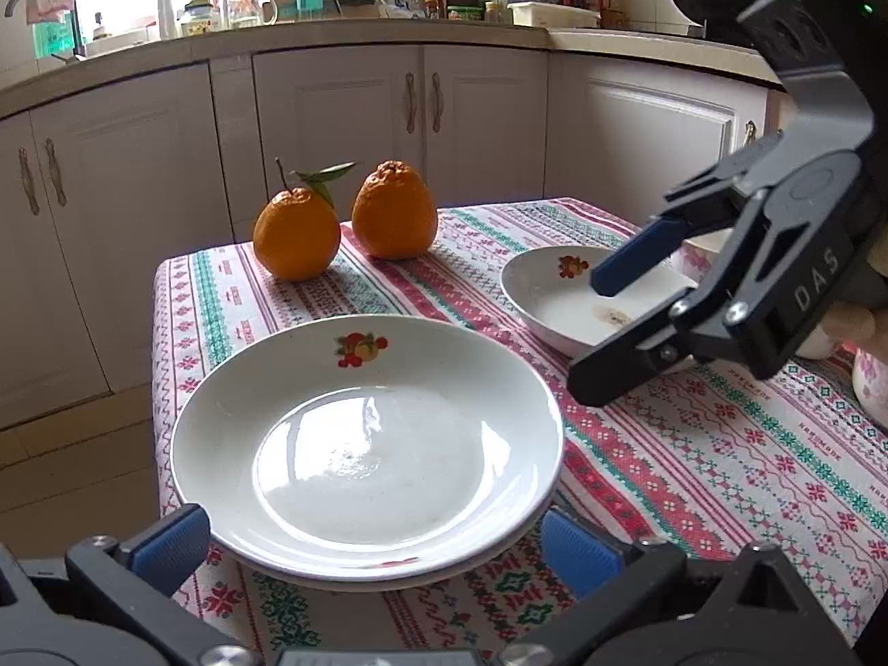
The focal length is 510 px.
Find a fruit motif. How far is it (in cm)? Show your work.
Pixel: (354, 350)
Edge pixels: (336, 350), (382, 350)
Apparent size = 382 − 336 = 46 px
Actual size ≈ 2.7 cm
Distance from the camera = focal length × actual size ÷ apparent size = 510 × 2.7 ÷ 46 = 29.9 cm
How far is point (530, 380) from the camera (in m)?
0.248
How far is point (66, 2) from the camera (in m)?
0.807
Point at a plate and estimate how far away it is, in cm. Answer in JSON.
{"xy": [365, 452], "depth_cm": 25.2}
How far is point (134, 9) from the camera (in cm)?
103.6
